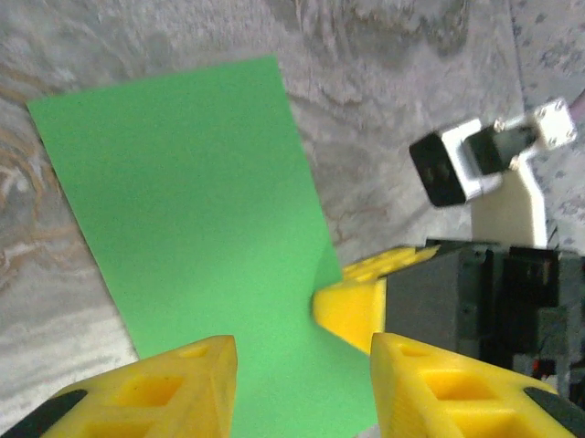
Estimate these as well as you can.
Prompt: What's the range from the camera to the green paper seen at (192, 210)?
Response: about 6.3 inches

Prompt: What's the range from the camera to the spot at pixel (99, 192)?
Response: about 5.4 inches

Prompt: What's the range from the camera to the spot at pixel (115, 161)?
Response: about 5.6 inches

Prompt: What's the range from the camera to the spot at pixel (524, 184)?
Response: about 6.6 inches

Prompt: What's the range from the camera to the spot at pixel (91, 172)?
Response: about 5.3 inches

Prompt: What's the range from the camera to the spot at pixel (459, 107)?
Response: about 13.8 inches

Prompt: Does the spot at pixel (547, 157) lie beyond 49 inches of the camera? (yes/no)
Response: no

